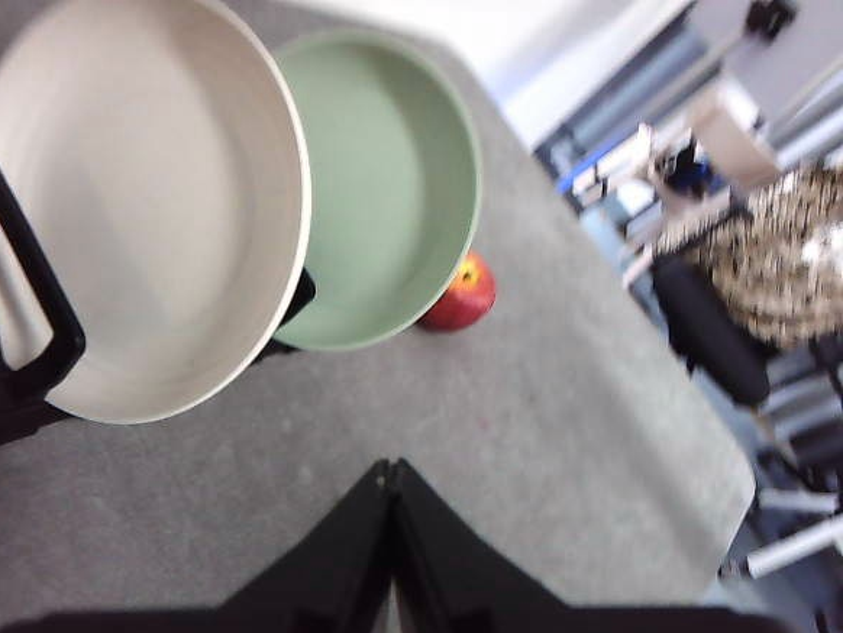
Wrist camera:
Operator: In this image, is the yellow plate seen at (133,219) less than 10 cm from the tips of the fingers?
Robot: No
